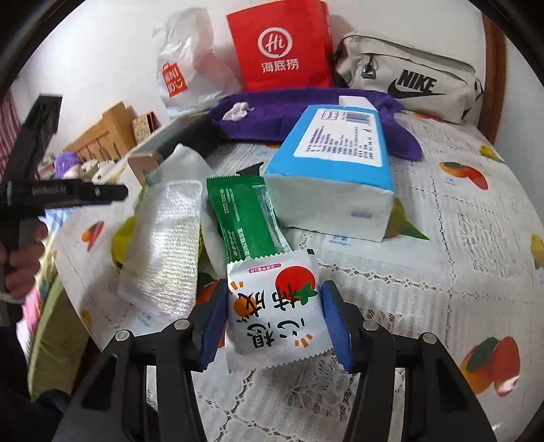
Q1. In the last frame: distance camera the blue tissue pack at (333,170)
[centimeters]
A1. 12.9

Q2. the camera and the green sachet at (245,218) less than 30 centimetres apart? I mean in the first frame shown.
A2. yep

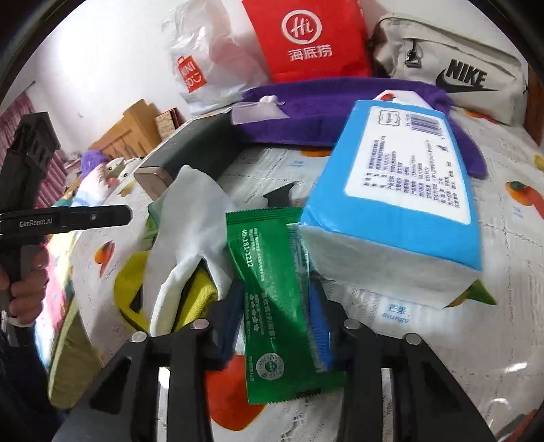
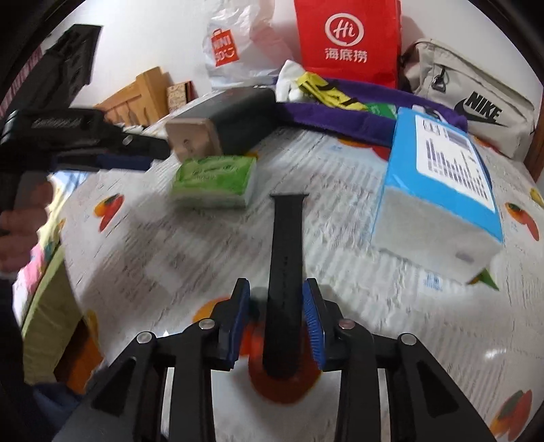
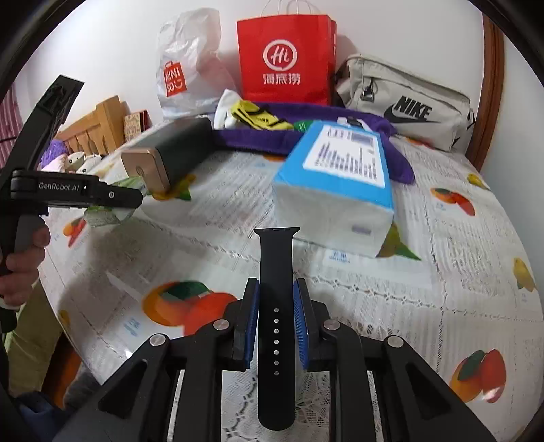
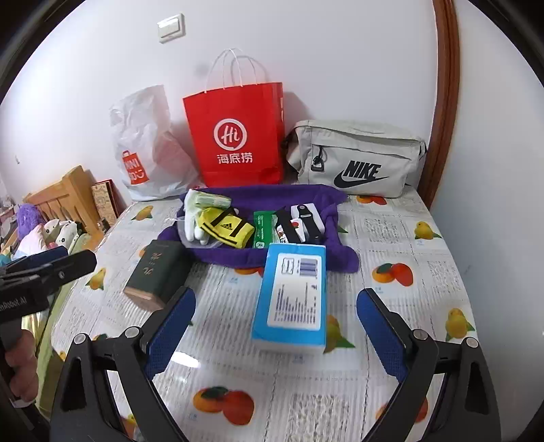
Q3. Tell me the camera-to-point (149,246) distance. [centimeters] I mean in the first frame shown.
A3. 14.2

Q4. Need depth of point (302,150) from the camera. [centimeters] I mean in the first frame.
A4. 14.8

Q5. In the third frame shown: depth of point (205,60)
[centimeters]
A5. 41.2

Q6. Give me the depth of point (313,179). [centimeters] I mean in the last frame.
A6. 50.2

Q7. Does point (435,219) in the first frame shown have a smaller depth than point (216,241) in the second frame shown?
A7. nope

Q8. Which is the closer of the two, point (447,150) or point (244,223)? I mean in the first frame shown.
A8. point (244,223)

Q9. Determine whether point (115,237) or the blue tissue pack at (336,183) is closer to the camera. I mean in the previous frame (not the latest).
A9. blue tissue pack at (336,183)

